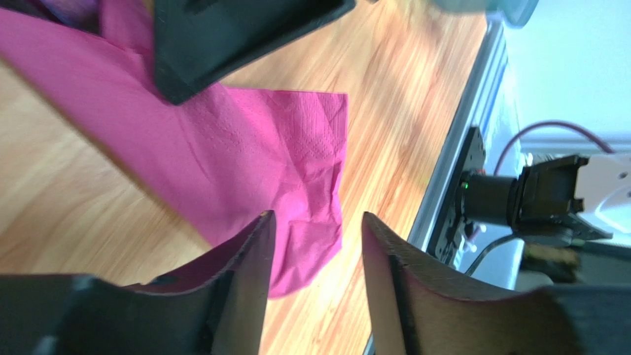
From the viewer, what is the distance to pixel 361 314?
282 millimetres

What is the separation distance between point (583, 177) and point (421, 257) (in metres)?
0.307

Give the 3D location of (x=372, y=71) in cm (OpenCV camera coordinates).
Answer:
(4.3, -8.8, 25.9)

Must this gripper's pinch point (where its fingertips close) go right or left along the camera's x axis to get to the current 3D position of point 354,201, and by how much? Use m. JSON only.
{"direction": "right", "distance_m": 0.029}

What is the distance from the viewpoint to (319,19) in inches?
3.93

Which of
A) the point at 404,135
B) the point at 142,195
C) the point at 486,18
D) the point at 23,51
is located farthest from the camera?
the point at 486,18

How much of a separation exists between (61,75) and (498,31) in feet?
1.941

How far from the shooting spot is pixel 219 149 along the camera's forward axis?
160 mm

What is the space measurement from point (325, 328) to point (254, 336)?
0.516 feet

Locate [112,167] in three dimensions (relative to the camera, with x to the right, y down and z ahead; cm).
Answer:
(-8.4, -0.5, 12.8)

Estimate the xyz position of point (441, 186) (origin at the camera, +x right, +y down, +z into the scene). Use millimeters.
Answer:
(148, 7, 388)

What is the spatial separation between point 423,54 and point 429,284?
0.308 meters

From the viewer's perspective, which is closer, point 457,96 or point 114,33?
point 114,33

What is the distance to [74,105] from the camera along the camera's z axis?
0.383ft

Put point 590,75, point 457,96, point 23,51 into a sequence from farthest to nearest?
point 590,75 > point 457,96 > point 23,51

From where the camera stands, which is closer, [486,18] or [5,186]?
[5,186]

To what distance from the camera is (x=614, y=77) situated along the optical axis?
51.9 centimetres

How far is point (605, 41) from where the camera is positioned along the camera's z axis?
48.3cm

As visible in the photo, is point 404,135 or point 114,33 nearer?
point 114,33

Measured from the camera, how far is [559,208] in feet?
1.019

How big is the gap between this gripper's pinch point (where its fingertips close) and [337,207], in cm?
7.9

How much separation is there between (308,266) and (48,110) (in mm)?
158

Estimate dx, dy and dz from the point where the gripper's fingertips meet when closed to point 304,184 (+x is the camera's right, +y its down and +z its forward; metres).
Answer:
(-0.009, -0.016, 0.053)

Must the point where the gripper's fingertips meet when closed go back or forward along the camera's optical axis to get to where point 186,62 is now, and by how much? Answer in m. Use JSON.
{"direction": "back", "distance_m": 0.033}

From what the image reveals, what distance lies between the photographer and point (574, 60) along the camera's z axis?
0.525 m

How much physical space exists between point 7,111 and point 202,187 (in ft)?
0.243

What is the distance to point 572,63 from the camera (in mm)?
531
